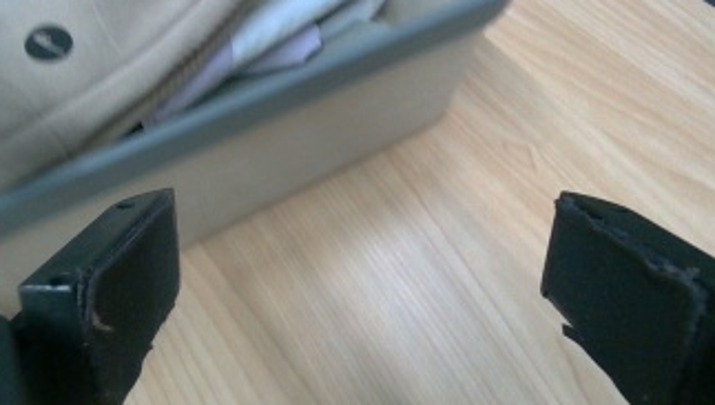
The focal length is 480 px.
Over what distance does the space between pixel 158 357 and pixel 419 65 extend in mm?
159

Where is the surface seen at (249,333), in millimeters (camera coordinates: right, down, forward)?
(-46, 55, 199)

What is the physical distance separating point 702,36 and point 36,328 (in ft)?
1.250

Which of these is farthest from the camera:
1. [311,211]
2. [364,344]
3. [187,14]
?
[311,211]

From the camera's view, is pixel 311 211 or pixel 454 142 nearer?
pixel 311 211

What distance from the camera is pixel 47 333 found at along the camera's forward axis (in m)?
0.060

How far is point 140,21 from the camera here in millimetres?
176

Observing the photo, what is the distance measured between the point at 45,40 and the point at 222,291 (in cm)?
12.1

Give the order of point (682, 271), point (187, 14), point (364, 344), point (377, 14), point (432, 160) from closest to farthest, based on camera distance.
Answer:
point (682, 271) → point (187, 14) → point (364, 344) → point (432, 160) → point (377, 14)

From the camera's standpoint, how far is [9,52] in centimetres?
16.6

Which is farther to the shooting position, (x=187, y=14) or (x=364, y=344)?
(x=364, y=344)

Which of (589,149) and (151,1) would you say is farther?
(589,149)

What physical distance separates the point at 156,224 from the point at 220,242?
0.139 meters

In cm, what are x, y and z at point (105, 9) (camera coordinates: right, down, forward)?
(-9.7, -7.4, 17.5)

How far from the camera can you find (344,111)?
0.629 ft

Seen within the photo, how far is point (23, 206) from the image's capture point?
0.127 metres

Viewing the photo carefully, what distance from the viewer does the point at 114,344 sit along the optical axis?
6.8 centimetres

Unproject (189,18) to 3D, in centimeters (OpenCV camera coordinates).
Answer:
(-6.4, -7.0, 17.7)

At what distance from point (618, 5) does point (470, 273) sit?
225mm

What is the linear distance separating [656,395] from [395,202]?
0.167m

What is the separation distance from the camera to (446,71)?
216 mm

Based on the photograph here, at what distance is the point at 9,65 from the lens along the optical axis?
16.4cm

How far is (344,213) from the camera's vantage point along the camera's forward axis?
23.1cm
